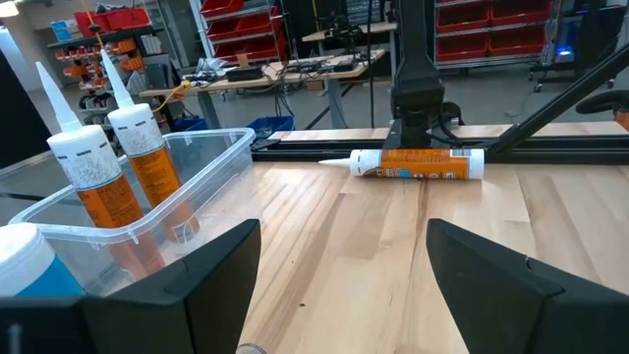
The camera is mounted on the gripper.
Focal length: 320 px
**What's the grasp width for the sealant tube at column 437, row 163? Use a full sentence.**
The sealant tube at column 437, row 163 has a width of 1.8 inches.

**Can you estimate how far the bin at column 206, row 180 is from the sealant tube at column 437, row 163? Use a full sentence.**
The Euclidean distance from the sealant tube at column 437, row 163 to the bin at column 206, row 180 measures 14.0 inches.

